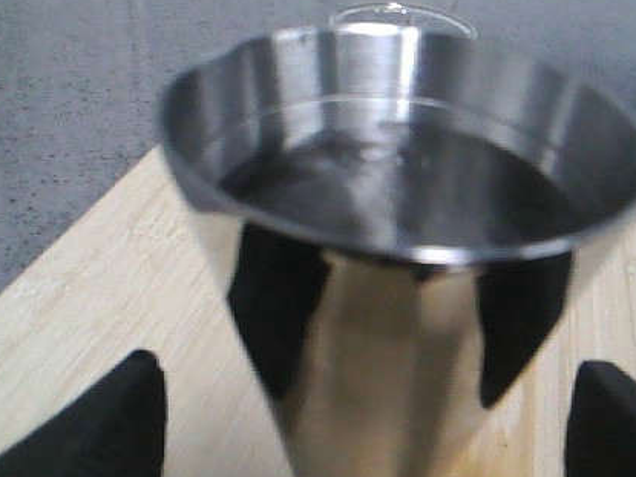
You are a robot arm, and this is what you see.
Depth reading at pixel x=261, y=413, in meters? 0.191 metres, roughly.
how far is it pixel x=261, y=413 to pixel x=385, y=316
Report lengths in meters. About 0.136 metres apart.
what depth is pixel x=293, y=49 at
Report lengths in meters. Looks like 0.090 metres.
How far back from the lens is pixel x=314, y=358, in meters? 0.069 metres from the camera.
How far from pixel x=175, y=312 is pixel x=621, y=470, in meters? roughly 0.146 metres
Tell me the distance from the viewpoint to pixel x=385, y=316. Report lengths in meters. I'd estimate 0.062 metres.
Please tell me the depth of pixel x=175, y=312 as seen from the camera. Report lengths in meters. Somewhere near 0.220 metres.
